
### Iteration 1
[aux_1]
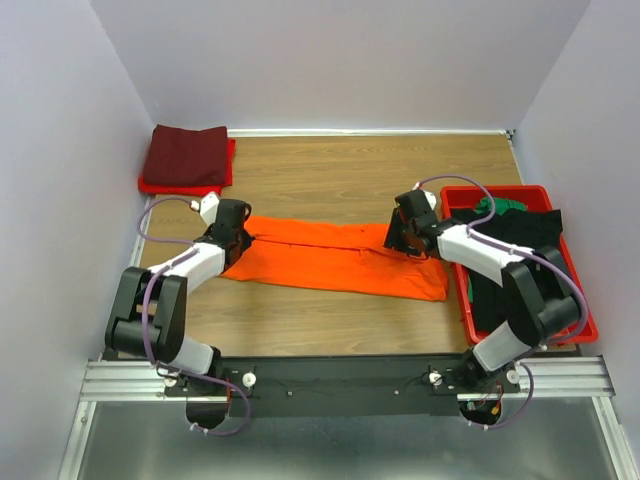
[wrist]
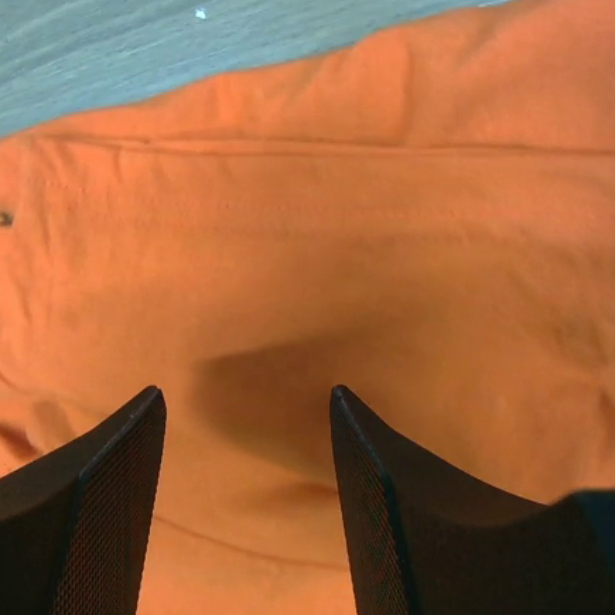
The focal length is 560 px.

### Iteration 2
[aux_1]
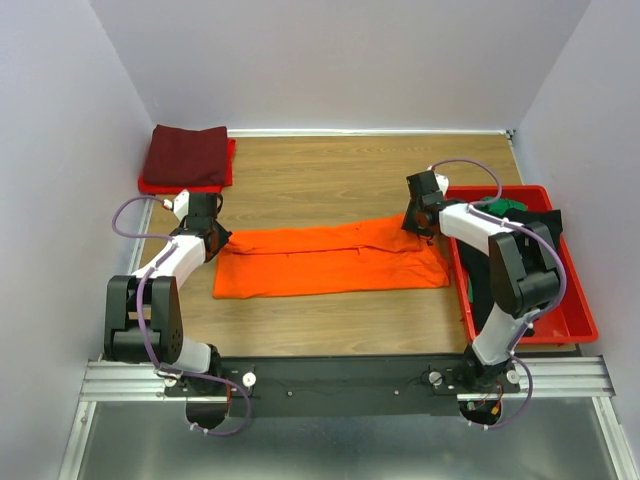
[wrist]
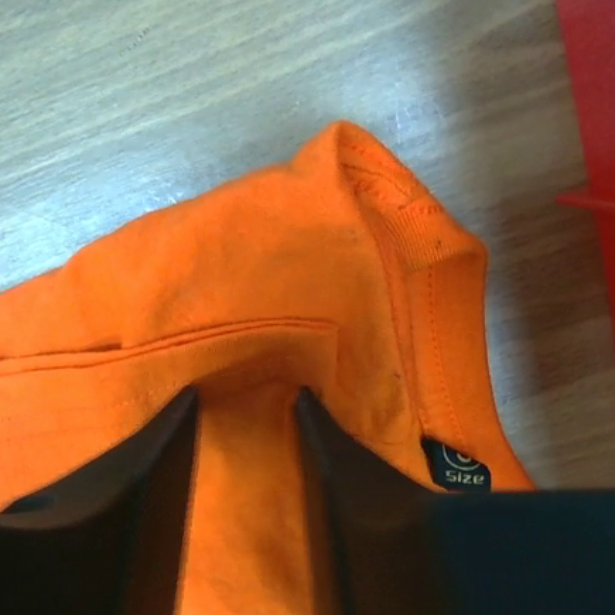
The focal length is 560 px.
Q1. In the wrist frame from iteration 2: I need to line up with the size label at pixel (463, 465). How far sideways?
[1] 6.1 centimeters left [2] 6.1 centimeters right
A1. 2

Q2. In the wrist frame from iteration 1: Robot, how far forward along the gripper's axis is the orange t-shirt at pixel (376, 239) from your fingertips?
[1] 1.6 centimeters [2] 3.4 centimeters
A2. 2

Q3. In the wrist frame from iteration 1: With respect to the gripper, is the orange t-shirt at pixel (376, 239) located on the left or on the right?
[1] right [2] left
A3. 1

